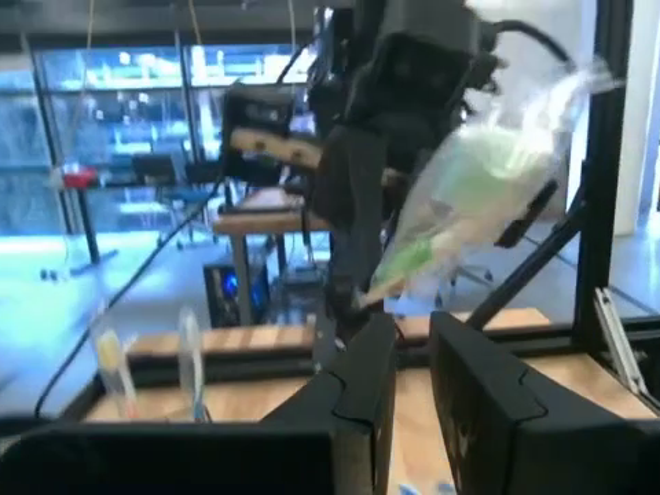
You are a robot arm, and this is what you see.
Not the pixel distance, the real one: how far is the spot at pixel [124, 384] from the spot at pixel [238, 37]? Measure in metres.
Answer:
About 4.340 metres apart.
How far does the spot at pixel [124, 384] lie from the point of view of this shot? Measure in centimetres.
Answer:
It's roughly 39.7 centimetres from the lens.
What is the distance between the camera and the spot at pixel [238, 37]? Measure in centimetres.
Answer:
Roughly 417.5 centimetres.
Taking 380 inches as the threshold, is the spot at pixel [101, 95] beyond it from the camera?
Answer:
no
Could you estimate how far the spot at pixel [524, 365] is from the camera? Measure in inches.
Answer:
About 2.8 inches.
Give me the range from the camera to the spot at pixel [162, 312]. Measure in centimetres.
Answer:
Roughly 301.0 centimetres from the viewpoint.
